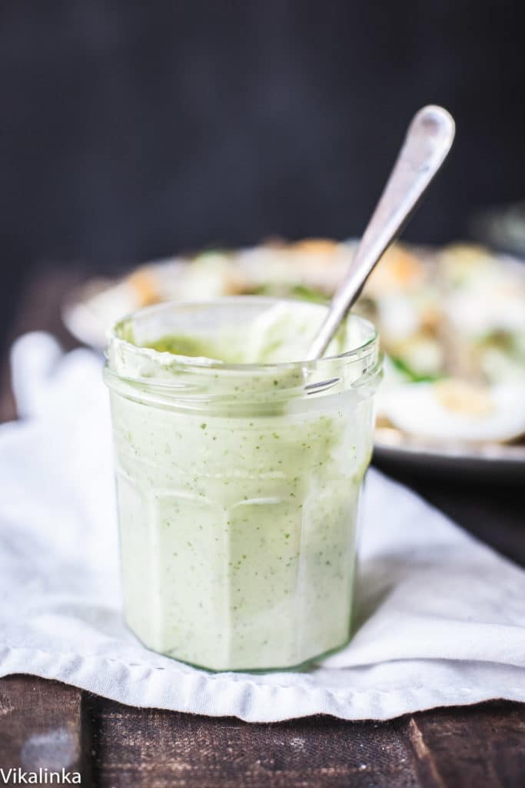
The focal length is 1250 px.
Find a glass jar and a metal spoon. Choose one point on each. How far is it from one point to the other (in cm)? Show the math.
Glass jar: pixel (237, 489), depth: about 34.0 cm
Metal spoon: pixel (391, 211), depth: about 35.5 cm
Offset across the image: about 8.9 cm
Depth offset = 35.5 - 34.0 = 1.5 cm
Distance = sqrt(offset across the image^2 + depth offset^2) = sqrt(8.9^2 + 1.5^2) = 9.0 cm
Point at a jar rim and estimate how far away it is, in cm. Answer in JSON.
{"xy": [244, 366], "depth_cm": 32.7}
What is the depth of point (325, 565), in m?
0.36
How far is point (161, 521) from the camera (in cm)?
35.4
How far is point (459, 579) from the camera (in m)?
0.39
